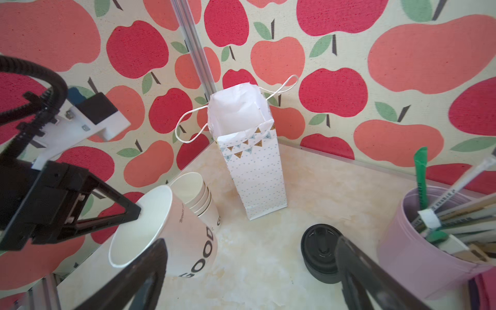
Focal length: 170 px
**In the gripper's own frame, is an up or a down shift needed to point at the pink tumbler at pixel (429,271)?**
It's down in the gripper's frame.

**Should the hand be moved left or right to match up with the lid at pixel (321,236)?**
Right, that's it.

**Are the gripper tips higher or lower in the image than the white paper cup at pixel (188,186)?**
The gripper tips are lower in the image.

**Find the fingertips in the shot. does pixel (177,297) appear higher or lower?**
In the shot, pixel (177,297) appears lower than the fingertips.

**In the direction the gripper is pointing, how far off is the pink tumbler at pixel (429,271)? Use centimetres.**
Close to 9.8 centimetres.

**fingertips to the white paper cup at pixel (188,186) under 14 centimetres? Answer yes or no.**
No.

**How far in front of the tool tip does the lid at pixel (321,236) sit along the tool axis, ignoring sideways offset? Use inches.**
Something like 7.2 inches.

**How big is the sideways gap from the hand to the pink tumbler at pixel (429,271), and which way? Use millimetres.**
273 millimetres right, roughly.

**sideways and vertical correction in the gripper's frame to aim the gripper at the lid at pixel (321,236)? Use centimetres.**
You'd move 14.6 centimetres right and 21.8 centimetres down.

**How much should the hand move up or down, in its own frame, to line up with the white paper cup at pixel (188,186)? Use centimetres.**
You'd move 17.0 centimetres down.

